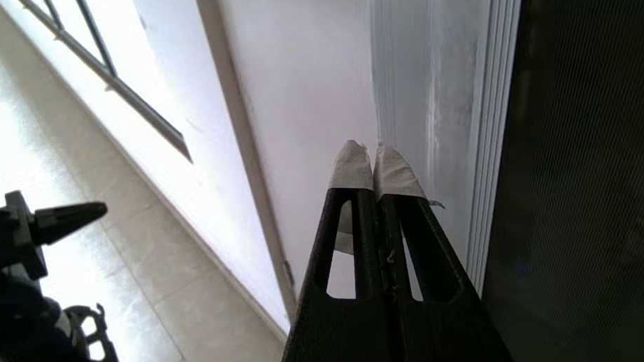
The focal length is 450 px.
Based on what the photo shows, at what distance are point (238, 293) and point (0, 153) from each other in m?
2.26

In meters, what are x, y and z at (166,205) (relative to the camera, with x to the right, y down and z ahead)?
(-0.781, 0.120, 2.290)

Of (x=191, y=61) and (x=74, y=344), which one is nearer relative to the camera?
(x=74, y=344)

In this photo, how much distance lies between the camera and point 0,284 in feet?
1.59

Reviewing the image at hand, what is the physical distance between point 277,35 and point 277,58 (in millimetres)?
41

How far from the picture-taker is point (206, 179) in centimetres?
123.0

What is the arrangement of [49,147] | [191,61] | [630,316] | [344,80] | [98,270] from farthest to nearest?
[49,147], [98,270], [191,61], [344,80], [630,316]

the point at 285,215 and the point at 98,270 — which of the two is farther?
the point at 98,270

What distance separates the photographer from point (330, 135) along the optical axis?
667 millimetres

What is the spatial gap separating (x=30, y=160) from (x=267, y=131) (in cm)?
268.9

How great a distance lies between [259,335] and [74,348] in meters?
1.08

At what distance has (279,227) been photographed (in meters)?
1.09

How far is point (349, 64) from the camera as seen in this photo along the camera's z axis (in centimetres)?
54.9

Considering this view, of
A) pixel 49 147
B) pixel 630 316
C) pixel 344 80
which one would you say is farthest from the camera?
pixel 49 147

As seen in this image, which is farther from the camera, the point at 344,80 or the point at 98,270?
the point at 98,270

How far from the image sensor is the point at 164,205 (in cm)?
230.5

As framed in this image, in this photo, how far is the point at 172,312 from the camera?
178.7cm

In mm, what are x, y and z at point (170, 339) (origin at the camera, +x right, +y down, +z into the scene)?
(-561, 590, 1690)

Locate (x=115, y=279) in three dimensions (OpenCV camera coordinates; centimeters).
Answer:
(-90.0, 42.9, 199.4)

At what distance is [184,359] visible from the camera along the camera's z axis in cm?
161.7

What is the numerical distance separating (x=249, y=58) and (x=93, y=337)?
0.49 metres

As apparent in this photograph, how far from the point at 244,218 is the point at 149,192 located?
56.86 inches

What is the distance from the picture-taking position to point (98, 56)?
2.60 metres
